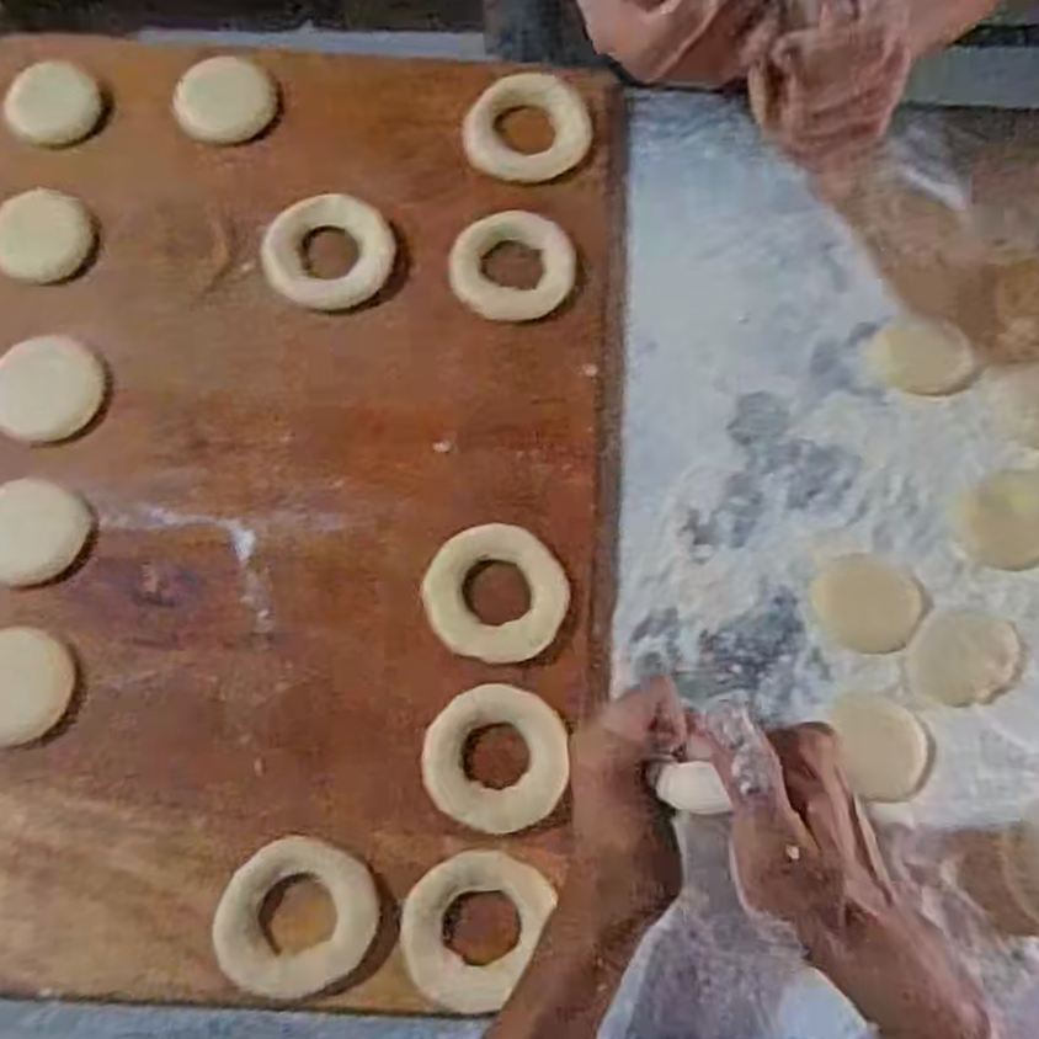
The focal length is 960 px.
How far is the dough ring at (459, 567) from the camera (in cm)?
54.5
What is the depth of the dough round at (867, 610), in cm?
56.7
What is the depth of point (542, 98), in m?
0.626
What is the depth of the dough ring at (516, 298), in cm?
60.9
